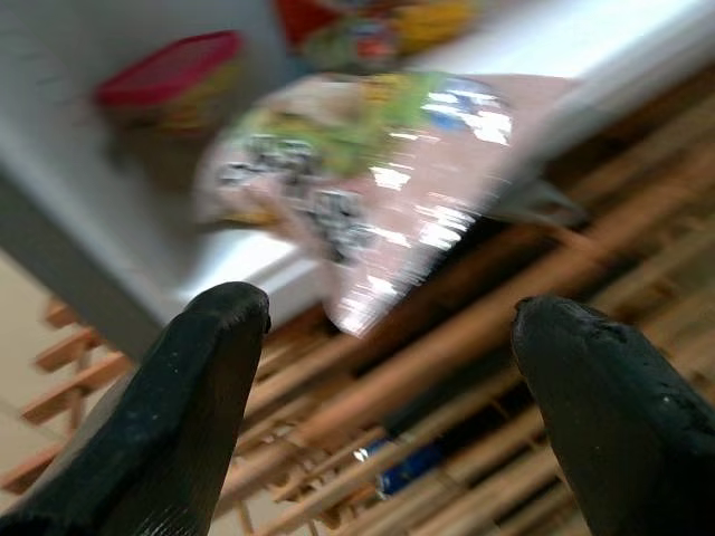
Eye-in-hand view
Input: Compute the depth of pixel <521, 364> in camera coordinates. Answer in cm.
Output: About 10.3 cm.
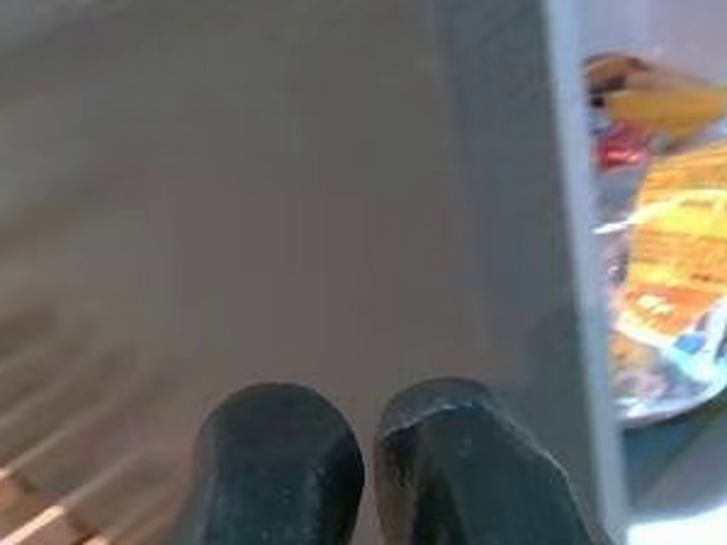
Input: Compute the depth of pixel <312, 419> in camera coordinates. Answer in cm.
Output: About 8.7 cm.
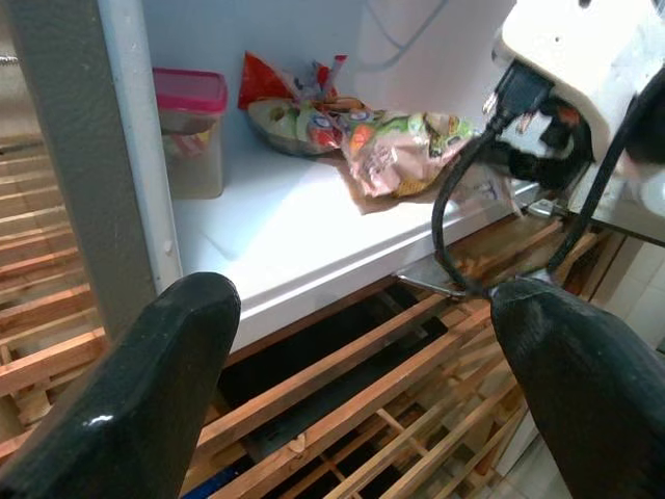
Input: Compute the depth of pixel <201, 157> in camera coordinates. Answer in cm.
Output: About 27.7 cm.
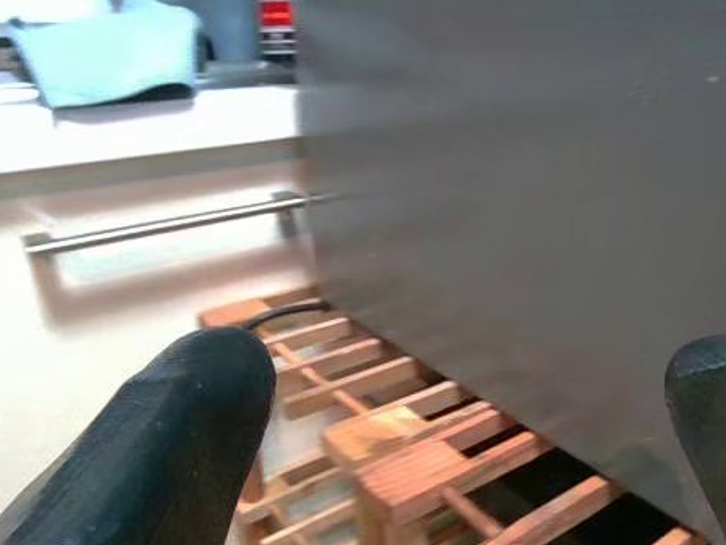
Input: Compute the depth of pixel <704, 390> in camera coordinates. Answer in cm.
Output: About 8.7 cm.
